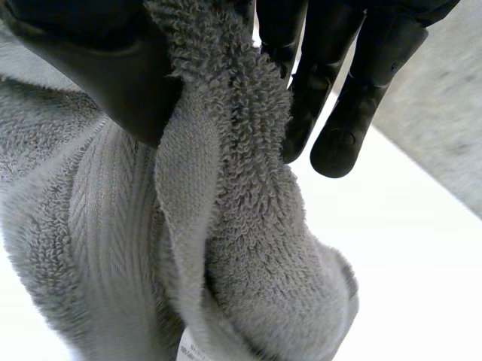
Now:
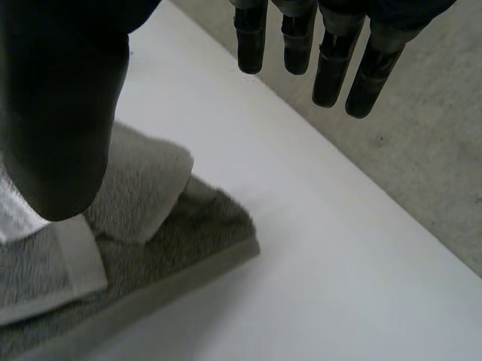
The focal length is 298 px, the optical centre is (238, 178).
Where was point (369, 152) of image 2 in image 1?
[445, 160]
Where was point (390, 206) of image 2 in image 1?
[472, 222]
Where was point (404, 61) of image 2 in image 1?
out of view
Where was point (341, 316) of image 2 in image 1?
out of view
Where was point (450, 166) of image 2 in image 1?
out of view
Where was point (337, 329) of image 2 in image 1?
out of view
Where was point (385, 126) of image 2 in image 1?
[467, 132]
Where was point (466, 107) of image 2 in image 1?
out of view
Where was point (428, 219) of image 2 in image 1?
out of view
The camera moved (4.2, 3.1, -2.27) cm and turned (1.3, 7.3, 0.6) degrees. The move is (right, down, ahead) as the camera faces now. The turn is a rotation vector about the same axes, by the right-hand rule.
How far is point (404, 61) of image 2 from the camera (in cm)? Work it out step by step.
Match in image 1: out of view, so can't triangulate
Depth ~ 55.4 cm
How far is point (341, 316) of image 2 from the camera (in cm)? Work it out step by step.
Match in image 1: out of view, so can't triangulate
Depth ~ 32.9 cm
